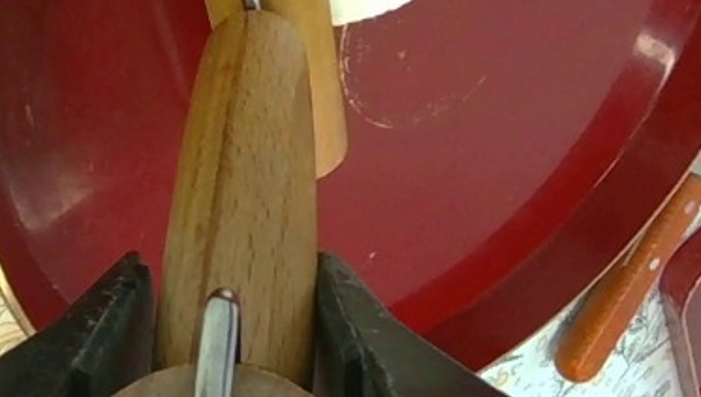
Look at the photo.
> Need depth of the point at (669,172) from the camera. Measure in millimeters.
355 mm from the camera.
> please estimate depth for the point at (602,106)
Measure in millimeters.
I'd estimate 343 mm.
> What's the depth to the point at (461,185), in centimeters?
The depth is 32 cm.
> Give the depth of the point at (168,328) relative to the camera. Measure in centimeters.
It's 12 cm away.
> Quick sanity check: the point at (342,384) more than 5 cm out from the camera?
Yes.
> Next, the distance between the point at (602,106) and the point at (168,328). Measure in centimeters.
Just about 27 cm.
